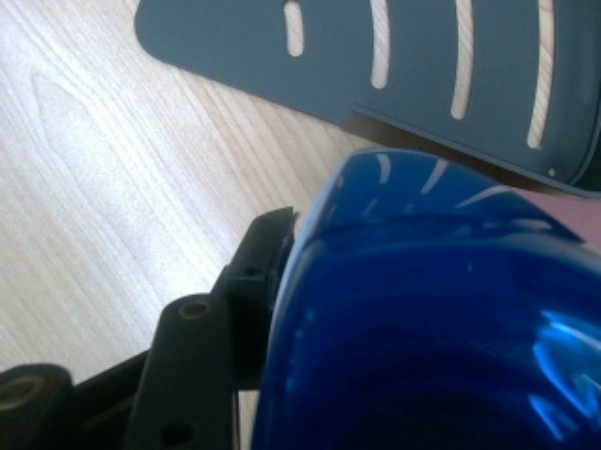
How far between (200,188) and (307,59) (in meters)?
0.077

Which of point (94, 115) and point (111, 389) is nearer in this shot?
point (111, 389)

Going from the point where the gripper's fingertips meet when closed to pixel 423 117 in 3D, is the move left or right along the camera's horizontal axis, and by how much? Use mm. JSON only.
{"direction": "right", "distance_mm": 42}

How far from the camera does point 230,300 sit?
0.269ft

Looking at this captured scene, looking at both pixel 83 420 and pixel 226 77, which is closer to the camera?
pixel 83 420

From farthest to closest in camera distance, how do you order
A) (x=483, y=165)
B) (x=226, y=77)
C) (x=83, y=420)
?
(x=226, y=77) > (x=483, y=165) > (x=83, y=420)

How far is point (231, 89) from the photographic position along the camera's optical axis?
7.41 inches

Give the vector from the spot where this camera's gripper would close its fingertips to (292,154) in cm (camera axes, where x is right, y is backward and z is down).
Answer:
(-2.0, -8.0, -3.9)

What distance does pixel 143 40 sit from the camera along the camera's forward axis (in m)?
0.185

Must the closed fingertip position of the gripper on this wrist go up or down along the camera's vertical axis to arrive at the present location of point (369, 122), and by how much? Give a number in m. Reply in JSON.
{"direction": "up", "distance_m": 0.048}

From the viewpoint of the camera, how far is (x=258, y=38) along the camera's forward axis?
185mm

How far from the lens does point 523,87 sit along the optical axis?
18.7 centimetres

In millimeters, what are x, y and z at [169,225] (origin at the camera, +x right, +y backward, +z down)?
(-60, -193, 0)

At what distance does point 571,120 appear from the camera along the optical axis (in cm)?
18.8

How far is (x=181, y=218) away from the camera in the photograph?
7.61 inches

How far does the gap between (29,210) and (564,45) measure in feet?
0.857

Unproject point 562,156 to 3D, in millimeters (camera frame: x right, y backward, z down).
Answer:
(127, -189, -33)

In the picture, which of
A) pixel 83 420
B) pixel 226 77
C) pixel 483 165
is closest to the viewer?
pixel 83 420

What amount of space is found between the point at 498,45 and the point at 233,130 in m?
0.131

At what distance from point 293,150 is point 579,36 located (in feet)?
0.481

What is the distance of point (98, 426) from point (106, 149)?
153 millimetres

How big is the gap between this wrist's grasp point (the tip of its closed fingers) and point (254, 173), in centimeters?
9.3

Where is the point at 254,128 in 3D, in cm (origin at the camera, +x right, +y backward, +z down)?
(-2.1, -19.0, -4.5)

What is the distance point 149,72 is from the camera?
0.188 meters

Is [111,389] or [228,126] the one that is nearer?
[111,389]

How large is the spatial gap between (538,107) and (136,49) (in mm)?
190

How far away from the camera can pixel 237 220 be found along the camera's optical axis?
0.635 ft
